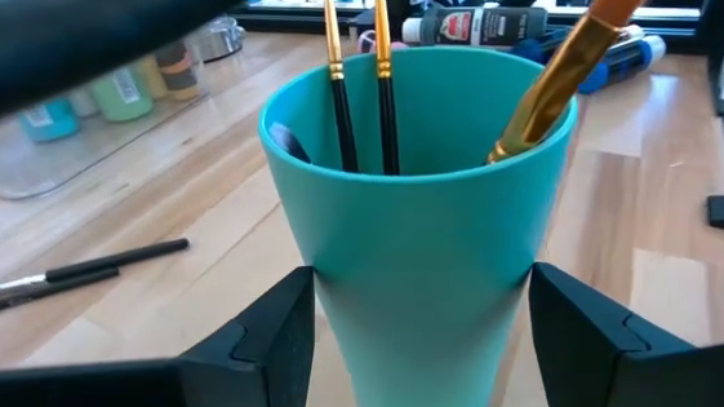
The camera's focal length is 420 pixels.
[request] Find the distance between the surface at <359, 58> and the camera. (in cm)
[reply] 12.5 centimeters.
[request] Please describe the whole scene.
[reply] A dark gripper has its two jaws on either side of a teal cup that holds several brushes. The surface below is light wood with a mixed plank pattern, and two more slim tools lie on it at the left. Paint bottles and other small items are in the background.
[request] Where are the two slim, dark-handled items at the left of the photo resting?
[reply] They are lying on the wooden surface, to the left of the gripper.
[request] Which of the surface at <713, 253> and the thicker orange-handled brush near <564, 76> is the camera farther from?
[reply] The surface at <713, 253>.
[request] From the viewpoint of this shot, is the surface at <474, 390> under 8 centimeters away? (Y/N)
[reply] N.
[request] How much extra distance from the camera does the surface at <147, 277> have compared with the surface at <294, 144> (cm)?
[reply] 14.1 centimeters.
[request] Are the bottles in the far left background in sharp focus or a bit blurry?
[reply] A bit blurry.
